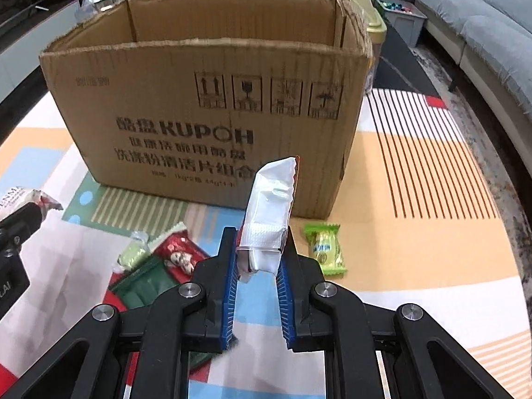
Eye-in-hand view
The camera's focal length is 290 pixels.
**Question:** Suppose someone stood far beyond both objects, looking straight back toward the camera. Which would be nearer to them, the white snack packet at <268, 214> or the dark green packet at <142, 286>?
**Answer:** the dark green packet

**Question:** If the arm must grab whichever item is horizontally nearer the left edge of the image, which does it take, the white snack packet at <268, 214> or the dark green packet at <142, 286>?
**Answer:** the dark green packet

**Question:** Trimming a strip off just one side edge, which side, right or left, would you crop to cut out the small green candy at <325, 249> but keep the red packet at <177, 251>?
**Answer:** right

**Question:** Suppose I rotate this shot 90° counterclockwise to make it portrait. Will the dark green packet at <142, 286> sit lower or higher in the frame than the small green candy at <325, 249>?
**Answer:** lower

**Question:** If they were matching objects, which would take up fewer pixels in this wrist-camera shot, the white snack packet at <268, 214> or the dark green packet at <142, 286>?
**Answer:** the dark green packet

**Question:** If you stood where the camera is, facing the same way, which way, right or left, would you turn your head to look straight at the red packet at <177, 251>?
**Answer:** left

